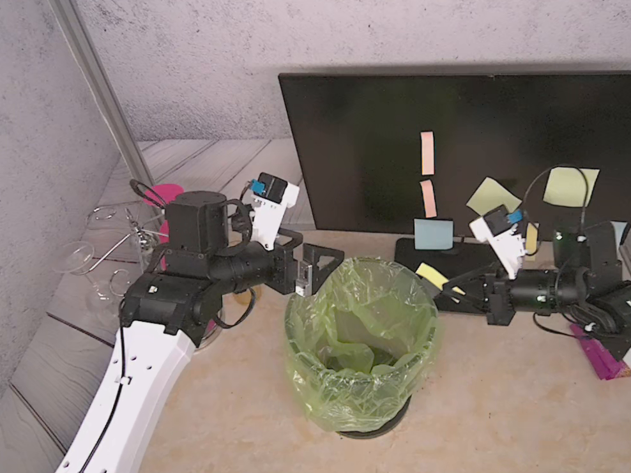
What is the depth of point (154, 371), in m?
0.45
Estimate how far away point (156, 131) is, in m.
1.06
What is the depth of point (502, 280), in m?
0.60
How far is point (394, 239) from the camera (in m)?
1.20
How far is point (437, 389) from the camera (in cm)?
95.1
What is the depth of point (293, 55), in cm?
94.0
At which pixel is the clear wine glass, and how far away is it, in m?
(78, 256), 0.803 m
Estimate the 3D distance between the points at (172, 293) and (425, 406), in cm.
59.1
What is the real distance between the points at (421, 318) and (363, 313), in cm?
10.8
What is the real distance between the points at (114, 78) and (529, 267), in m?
0.98
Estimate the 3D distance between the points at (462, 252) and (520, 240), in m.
0.51
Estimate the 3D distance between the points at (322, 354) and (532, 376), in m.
0.42
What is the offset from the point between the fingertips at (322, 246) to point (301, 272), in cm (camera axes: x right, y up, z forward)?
-1.7, -3.7, -8.7
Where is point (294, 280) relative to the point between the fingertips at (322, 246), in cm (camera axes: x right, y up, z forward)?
-2.7, -4.7, -8.1
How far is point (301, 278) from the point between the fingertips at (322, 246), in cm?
9.7
